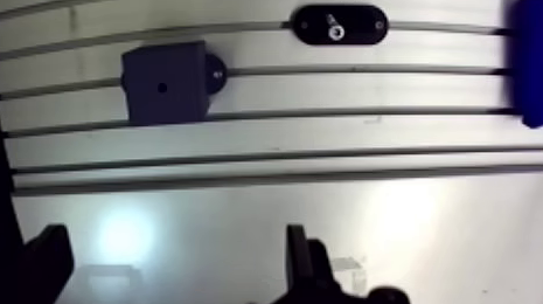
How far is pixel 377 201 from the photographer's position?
0.54 meters

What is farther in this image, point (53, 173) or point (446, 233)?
point (446, 233)

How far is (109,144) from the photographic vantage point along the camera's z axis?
509 millimetres

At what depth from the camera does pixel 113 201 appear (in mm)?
520

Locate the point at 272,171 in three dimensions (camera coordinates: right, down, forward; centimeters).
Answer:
(0.1, 2.3, 53.0)

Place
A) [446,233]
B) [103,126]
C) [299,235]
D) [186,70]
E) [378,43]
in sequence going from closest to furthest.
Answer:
1. [299,235]
2. [186,70]
3. [378,43]
4. [103,126]
5. [446,233]

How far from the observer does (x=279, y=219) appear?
0.54 meters

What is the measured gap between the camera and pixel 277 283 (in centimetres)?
57.1

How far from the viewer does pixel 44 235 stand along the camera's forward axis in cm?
14.6

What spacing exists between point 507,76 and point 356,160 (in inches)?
8.84

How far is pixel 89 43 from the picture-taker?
47.5 cm

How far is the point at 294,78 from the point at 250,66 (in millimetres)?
51

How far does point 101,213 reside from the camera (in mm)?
524

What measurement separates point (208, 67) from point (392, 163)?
0.807ft

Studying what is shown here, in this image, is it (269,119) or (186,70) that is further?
(269,119)

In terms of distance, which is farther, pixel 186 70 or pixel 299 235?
pixel 186 70

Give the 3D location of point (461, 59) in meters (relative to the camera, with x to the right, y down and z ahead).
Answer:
(0.227, -0.113, 0.493)

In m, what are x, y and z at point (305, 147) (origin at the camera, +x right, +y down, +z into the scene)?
(0.039, -0.005, 0.520)

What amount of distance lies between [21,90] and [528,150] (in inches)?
25.97

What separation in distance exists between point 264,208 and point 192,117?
6.26 inches

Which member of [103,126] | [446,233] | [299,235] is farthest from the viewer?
[446,233]

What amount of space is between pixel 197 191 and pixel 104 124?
138 millimetres

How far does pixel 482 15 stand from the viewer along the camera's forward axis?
1.560 feet
